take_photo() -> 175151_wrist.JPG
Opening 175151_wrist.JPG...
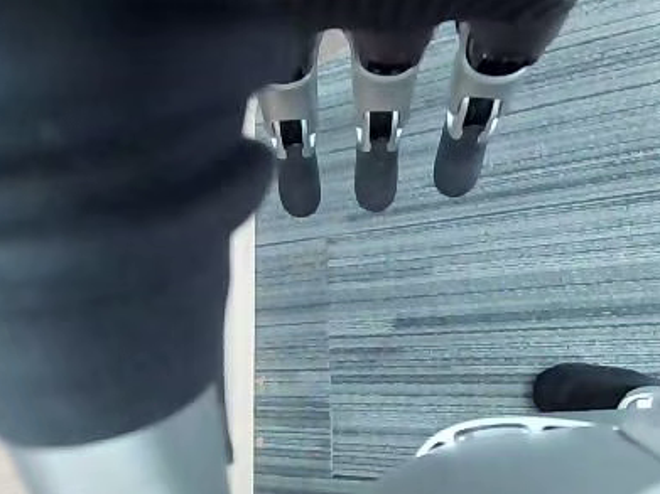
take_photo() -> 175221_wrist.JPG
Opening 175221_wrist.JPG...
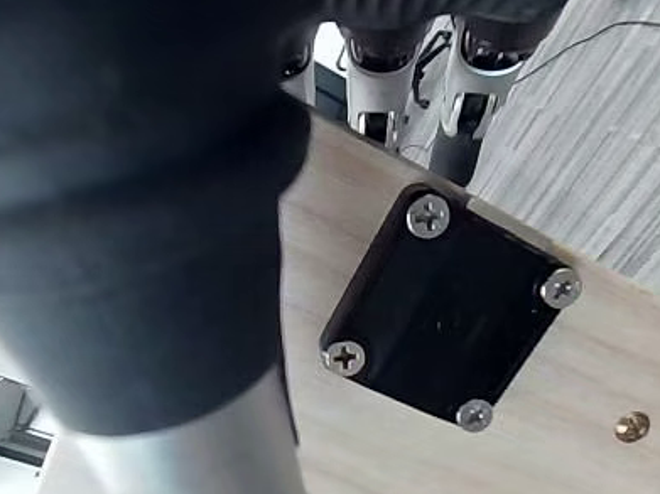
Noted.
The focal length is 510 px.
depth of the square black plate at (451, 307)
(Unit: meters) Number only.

0.110

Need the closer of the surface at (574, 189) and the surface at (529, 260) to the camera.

surface at (529, 260)

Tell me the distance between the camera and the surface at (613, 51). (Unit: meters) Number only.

1.502

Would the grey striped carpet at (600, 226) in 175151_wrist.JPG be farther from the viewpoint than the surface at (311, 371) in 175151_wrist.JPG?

no

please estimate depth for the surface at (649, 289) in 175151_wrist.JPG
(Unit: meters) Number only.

0.517

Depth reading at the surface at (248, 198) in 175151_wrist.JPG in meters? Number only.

0.065

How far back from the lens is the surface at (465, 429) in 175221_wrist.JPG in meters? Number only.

0.119

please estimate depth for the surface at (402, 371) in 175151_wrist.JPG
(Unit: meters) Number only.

0.604

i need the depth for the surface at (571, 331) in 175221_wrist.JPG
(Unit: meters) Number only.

0.114

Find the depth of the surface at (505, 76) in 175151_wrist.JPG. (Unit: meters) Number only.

0.142

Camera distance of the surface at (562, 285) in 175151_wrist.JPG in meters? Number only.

0.550

